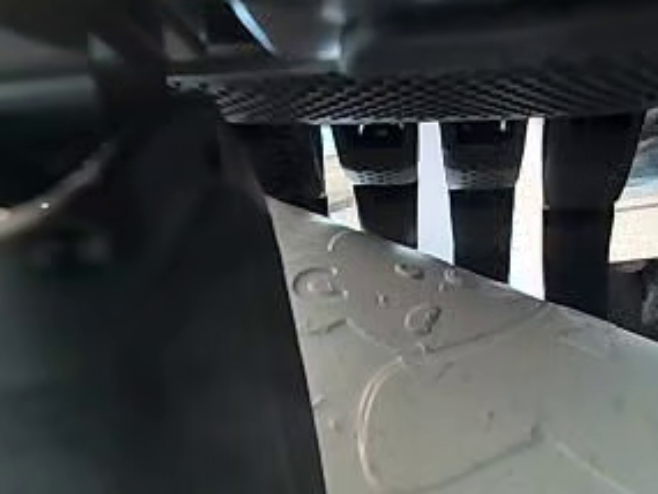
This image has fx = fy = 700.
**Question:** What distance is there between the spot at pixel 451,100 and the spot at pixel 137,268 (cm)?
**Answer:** 4.4 cm

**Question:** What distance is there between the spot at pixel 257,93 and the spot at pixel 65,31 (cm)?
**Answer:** 3.1 cm

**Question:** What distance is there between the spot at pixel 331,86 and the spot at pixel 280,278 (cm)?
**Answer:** 2.6 cm

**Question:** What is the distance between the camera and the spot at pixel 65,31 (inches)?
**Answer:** 2.1 in

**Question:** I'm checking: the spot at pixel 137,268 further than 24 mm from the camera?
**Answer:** yes

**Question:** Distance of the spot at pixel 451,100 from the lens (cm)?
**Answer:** 8.1 cm

